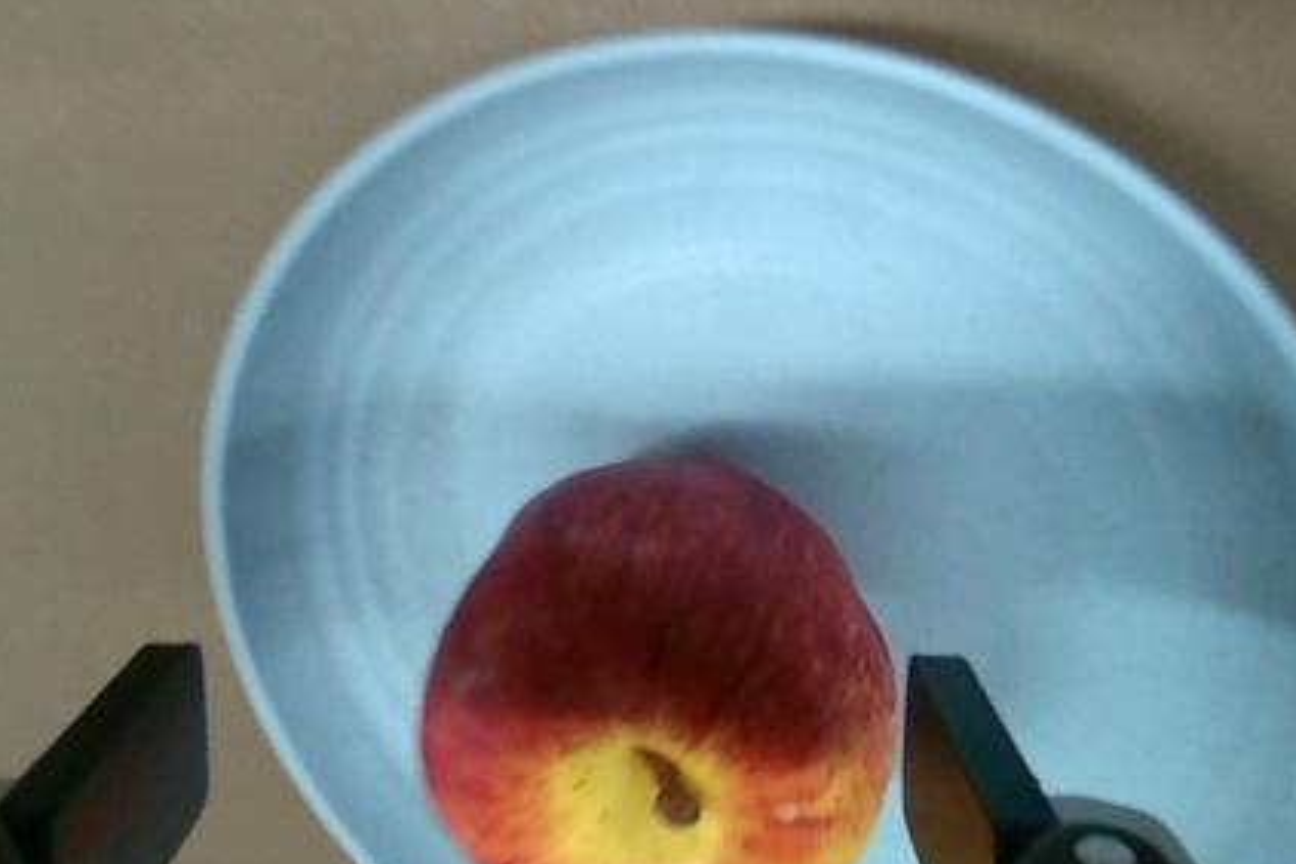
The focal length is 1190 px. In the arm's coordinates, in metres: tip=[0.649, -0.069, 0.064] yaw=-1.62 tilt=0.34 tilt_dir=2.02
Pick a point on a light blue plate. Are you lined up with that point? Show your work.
Light blue plate: at (810, 258)
Where the gripper would land: (557, 722)
Error right in the image: about 0.024 m
Error up in the image: about 0.054 m
Image right, in the arm's axes = (cos(yaw), sin(yaw)) = (cos(-1.62), sin(-1.62)) = (-0.049, -0.999)
Image up, in the arm's axes = (-sin(yaw), cos(yaw)) = (0.999, -0.049)
Move = error right * image right + error up * image up = 0.024 * (-0.049, -0.999) + 0.054 * (0.999, -0.049) = (0.053, -0.027) m
Target = tip + move = (0.649, -0.069) + (0.053, -0.027) = (0.702, -0.096) m
Length of the move = sqrt(0.053^2 + (-0.027)^2) = 0.059 m
Lined up (within 0.02 m)? 0.059 >= 0.02, so no
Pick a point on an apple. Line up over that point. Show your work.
Apple: at (660, 727)
Where the gripper would land: (557, 722)
Error right in the image: about 0.014 m
Error up in the image: about 0.002 m
Image right, in the arm's axes = (cos(yaw), sin(yaw)) = (cos(-1.62), sin(-1.62)) = (-0.049, -0.999)
Image up, in the arm's axes = (-sin(yaw), cos(yaw)) = (0.999, -0.049)
Move = error right * image right + error up * image up = 0.014 * (-0.049, -0.999) + 0.002 * (0.999, -0.049) = (0.001, -0.014) m
Target = tip + move = (0.649, -0.069) + (0.001, -0.014) = (0.650, -0.083) m
Length of the move = sqrt(0.001^2 + (-0.014)^2) = 0.014 m
Already lined up (within 0.02 m)? 0.014 < 0.02, so yes
